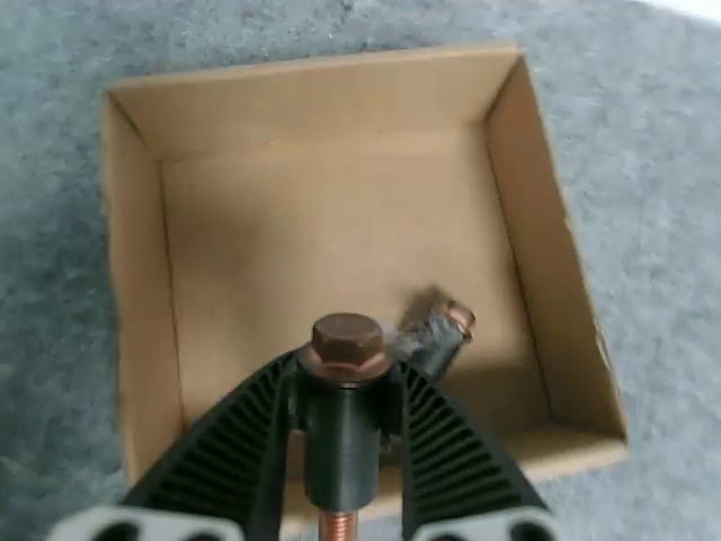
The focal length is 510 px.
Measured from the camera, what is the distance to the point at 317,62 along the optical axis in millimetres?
189

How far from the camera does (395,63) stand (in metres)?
0.194

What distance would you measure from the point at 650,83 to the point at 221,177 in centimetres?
22.6

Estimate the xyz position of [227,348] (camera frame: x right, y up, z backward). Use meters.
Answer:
(-0.061, -0.033, -0.214)

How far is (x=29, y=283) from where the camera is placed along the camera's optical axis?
21.5 centimetres

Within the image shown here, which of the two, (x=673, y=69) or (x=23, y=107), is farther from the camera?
(x=673, y=69)

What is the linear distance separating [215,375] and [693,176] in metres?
0.248

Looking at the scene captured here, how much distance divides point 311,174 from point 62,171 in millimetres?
111

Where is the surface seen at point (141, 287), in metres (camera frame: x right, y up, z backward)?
(-0.083, -0.006, -0.183)

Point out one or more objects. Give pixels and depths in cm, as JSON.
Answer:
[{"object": "cardboard box", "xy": [136, 283], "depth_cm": 18.0}]

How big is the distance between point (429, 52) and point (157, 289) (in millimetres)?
141

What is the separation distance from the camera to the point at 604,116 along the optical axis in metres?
0.262

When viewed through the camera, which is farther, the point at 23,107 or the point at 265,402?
the point at 23,107

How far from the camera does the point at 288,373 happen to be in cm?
10.9

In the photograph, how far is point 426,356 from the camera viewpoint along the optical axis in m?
0.204

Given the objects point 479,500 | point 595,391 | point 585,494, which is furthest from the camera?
point 585,494

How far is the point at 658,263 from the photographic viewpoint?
0.798 ft

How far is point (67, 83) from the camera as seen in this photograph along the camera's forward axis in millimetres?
240
